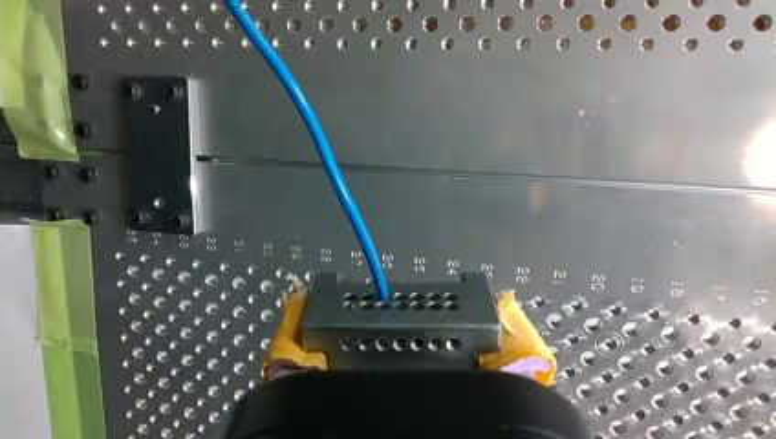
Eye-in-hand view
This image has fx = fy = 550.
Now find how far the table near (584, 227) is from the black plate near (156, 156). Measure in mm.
266 millimeters
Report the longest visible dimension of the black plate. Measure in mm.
98 millimeters
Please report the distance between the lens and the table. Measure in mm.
301 millimeters
